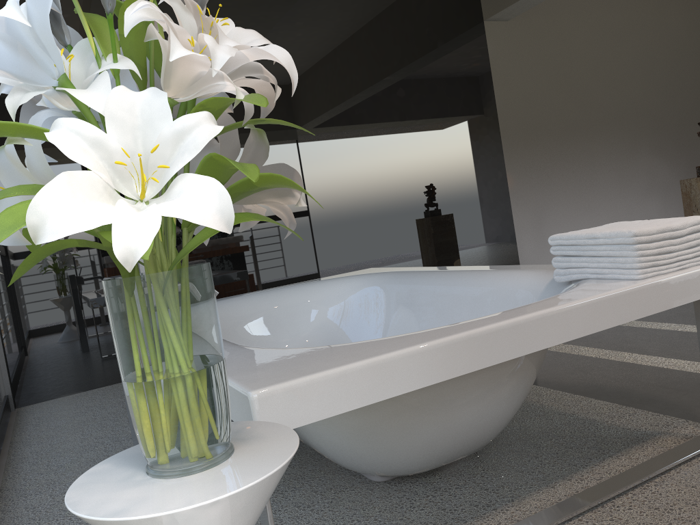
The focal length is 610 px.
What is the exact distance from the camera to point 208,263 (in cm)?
81

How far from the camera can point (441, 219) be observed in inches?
197

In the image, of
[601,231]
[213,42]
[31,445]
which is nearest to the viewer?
[213,42]

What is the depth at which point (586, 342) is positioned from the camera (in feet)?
9.82

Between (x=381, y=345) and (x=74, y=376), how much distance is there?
3.11m

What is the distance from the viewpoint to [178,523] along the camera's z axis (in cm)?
69

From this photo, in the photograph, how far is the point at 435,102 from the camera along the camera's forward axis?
197 inches

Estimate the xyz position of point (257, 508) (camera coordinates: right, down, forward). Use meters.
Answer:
(-0.12, 0.32, 0.77)

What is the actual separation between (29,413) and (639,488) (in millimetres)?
3191

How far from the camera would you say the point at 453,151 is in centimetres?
508

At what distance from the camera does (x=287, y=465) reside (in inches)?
30.8

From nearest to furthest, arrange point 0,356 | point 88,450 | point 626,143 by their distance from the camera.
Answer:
point 88,450, point 0,356, point 626,143

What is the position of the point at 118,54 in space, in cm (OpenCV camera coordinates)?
(-28, -24, 73)

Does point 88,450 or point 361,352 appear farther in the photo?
point 88,450

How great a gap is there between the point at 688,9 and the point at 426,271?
575 cm

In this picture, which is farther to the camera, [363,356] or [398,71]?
[398,71]

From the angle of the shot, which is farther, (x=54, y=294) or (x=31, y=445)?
(x=54, y=294)

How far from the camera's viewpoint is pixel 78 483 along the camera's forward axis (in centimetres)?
81

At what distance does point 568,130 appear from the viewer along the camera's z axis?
568 cm

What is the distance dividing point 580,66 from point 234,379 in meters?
5.60

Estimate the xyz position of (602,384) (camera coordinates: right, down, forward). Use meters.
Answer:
(0.97, 0.49, 2.32)

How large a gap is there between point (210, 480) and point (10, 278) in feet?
11.2

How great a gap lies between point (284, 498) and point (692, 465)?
1114mm
